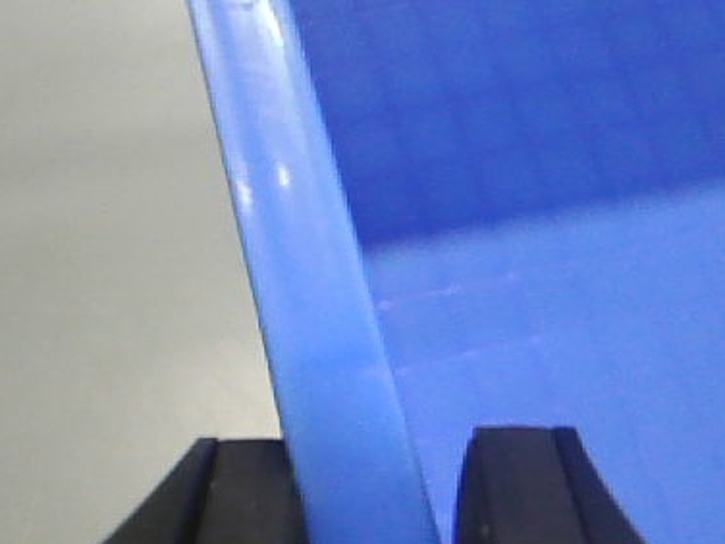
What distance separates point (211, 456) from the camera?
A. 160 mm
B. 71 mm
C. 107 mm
C. 107 mm
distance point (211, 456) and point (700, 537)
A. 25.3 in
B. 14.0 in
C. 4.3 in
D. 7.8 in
D. 7.8 in
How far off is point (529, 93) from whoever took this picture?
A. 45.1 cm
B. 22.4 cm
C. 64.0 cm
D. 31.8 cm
D. 31.8 cm
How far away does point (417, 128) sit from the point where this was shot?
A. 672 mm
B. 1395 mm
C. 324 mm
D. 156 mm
C. 324 mm
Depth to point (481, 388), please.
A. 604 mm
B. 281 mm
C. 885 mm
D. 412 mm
B. 281 mm
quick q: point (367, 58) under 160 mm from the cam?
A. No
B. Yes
A. No
